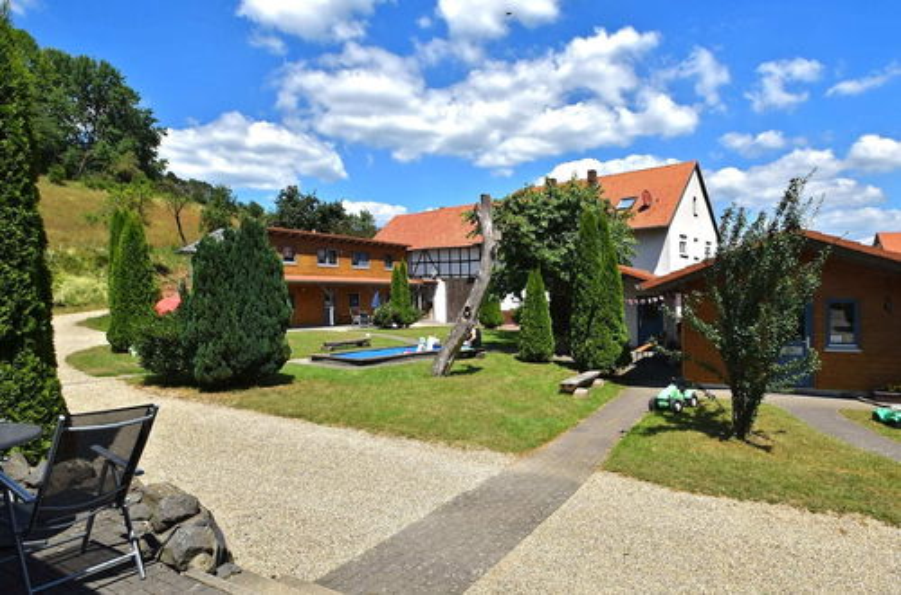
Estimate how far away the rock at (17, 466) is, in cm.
541.4
